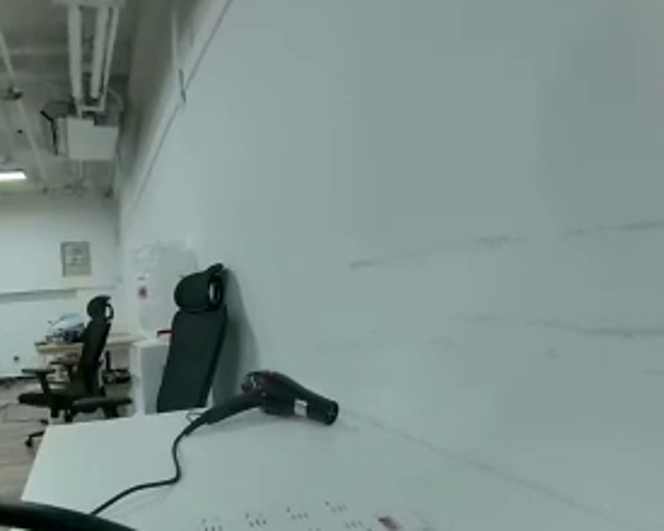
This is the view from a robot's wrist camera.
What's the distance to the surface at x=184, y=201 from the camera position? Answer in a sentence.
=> The depth of the surface at x=184, y=201 is 72.3 inches.
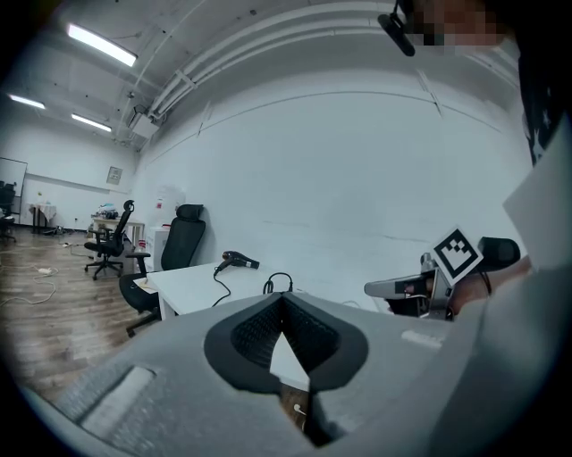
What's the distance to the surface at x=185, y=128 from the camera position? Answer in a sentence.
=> The depth of the surface at x=185, y=128 is 63.2 inches.
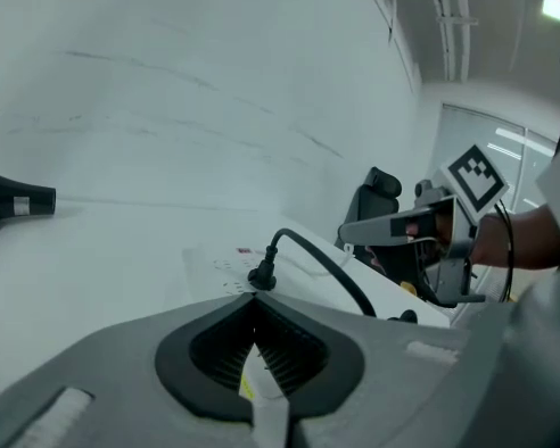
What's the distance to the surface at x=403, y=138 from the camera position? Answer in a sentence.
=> The depth of the surface at x=403, y=138 is 52.8 inches.
